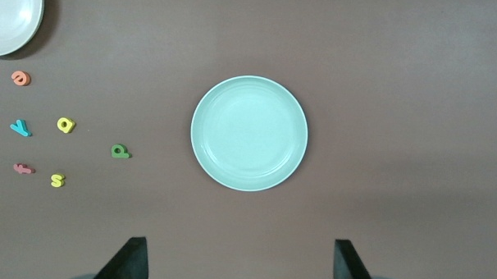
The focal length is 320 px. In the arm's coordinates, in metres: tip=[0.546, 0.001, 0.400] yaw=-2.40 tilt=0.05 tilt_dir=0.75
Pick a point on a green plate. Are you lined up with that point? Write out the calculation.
Green plate: pixel (248, 123)
Where the gripper would land: (267, 138)
Error right in the image ~ -0.032 m
Error up in the image ~ 0.028 m
Image right, in the arm's axes = (cos(yaw), sin(yaw)) = (cos(-2.40), sin(-2.40)) = (-0.737, -0.675)
Image up, in the arm's axes = (-sin(yaw), cos(yaw)) = (0.675, -0.737)
Move = error right * image right + error up * image up = -0.032 * (-0.737, -0.675) + 0.028 * (0.675, -0.737) = (0.042, 0.001) m
Goal = tip + move = (0.546, 0.001) + (0.042, 0.001) = (0.588, 0.002) m
Distance to move = sqrt(0.042**2 + 0.001**2) = 0.042 m
Lined up (within 0.02 m)? 0.042 >= 0.02, so no
